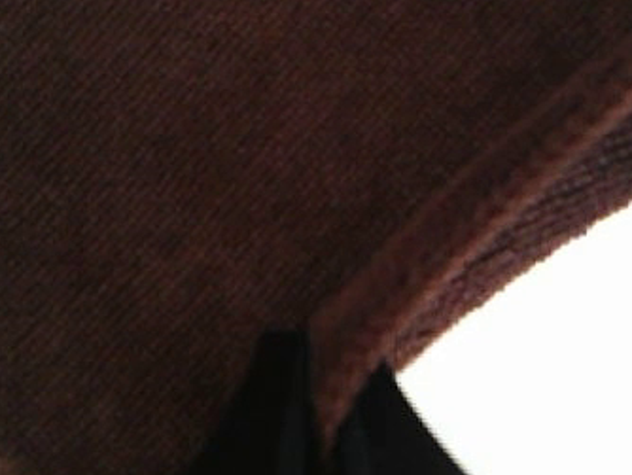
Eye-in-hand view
1. What's the range from the camera to the spot at 349,419?
Roughly 9.5 centimetres.
2. How far does the camera sit from the spot at 309,373?
Roughly 10.4 centimetres.
3. I'd like the distance from the camera to the spot at 294,432.
Roughly 9.3 centimetres.
4. How far is the spot at 366,439 from where the picture was taken?
Roughly 9.1 centimetres.
5. What is the true 3D distance from the spot at 366,439 to the spot at 294,432?
Roughly 0.7 centimetres.
